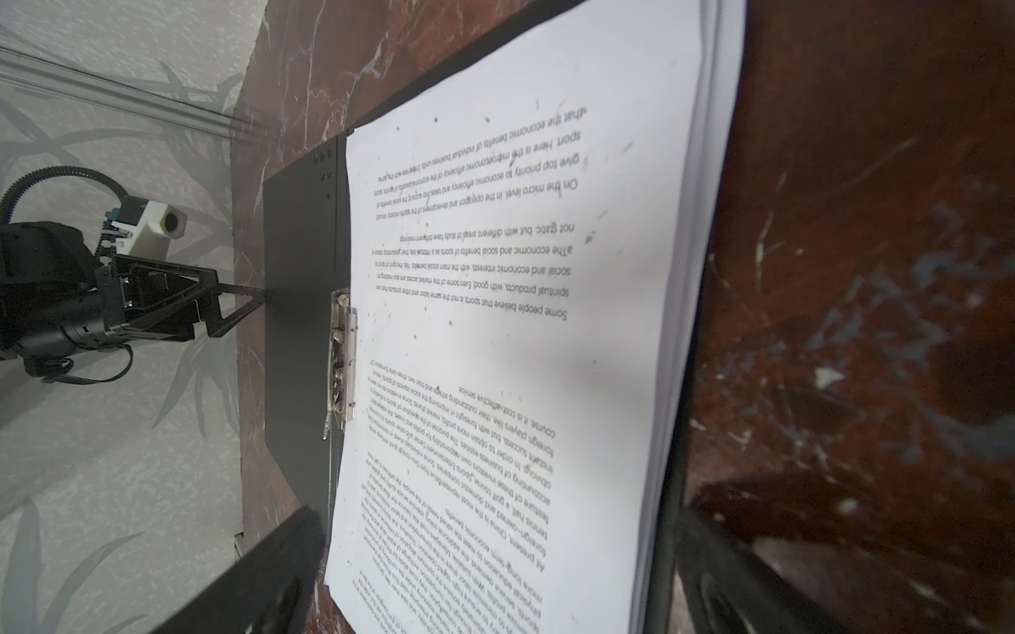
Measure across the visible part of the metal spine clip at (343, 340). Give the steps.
True span ≈ 9.8 cm
Edges: (338, 427), (346, 288)
Apparent span = √((346 - 338)² + (427 - 288)²) = 139 px
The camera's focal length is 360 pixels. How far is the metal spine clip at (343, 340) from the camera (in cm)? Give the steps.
Depth = focal length × true span / apparent span = 360 × 9.8 / 139 = 25.4 cm
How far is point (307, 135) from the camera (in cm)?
31.9
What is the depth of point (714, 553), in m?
0.08
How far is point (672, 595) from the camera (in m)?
0.10
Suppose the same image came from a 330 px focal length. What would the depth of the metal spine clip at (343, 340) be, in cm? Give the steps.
Depth = focal length × true span / apparent span = 330 × 9.8 / 139 = 23.3 cm
